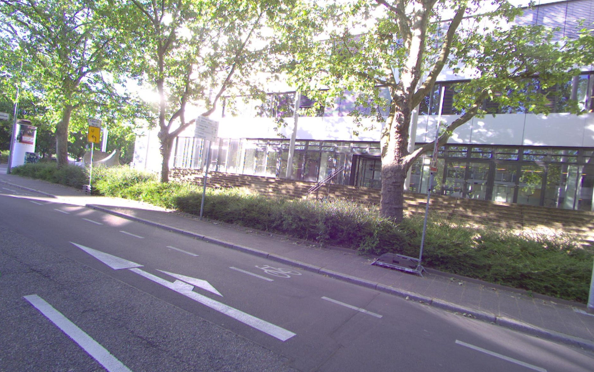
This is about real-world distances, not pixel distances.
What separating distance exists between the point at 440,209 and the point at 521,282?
7879 mm

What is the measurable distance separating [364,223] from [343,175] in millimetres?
14530

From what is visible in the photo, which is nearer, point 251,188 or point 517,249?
point 517,249

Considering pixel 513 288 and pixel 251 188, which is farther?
pixel 251 188

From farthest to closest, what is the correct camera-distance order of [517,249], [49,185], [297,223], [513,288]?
[49,185]
[297,223]
[517,249]
[513,288]

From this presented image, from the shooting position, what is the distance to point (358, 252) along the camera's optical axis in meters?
8.27

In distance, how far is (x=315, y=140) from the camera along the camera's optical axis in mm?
24030

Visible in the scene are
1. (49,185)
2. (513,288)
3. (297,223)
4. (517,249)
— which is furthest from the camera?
(49,185)

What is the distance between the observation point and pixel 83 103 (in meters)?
19.8

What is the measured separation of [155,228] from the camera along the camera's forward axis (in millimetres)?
9513

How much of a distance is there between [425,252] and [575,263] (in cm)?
298

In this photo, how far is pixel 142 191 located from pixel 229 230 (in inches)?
232

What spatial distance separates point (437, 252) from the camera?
7418mm

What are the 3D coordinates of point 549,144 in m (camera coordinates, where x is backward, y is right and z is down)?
(-16.69, 13.29, -2.09)

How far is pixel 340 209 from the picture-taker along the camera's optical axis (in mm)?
9216

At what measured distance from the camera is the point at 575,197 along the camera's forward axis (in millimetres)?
16161

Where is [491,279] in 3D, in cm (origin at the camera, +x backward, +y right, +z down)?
(-685, 424, 197)

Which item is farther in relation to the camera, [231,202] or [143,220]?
[231,202]

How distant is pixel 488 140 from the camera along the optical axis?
18.2m

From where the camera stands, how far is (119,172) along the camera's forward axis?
50.1 ft

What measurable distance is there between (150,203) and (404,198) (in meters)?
10.3

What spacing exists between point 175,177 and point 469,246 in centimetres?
2086

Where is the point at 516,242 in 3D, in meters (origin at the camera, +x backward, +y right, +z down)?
(-7.89, 5.51, 1.36)
